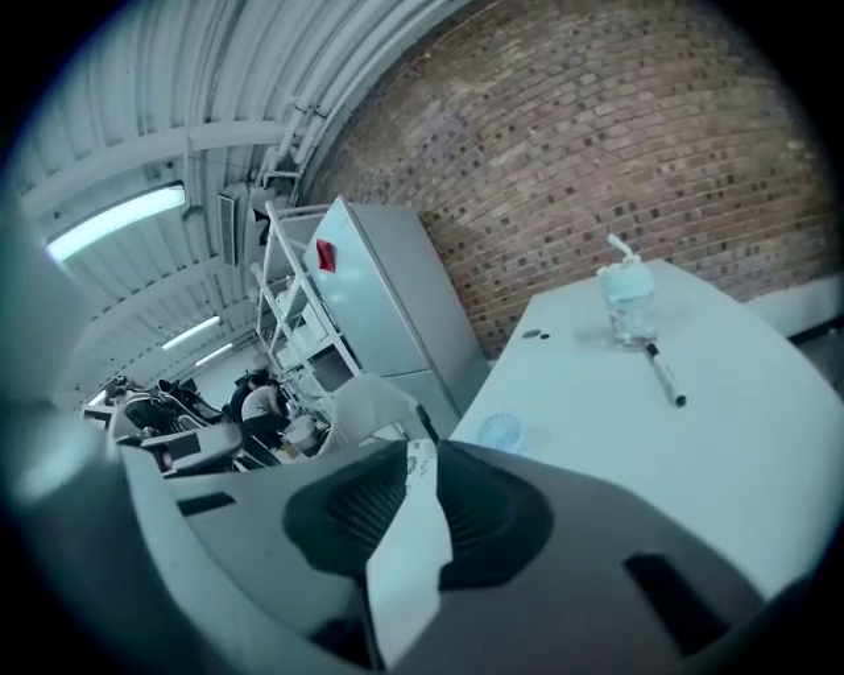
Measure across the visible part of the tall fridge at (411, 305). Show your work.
True size ~ 69.1 cm
Endpoints: (347, 341), (450, 285)
Size in pixels = sqrt((450 - 347)**2 + (341 - 285)**2) = 117 px
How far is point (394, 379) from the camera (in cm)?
106.3
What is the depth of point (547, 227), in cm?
83.1
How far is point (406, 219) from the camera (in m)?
1.02
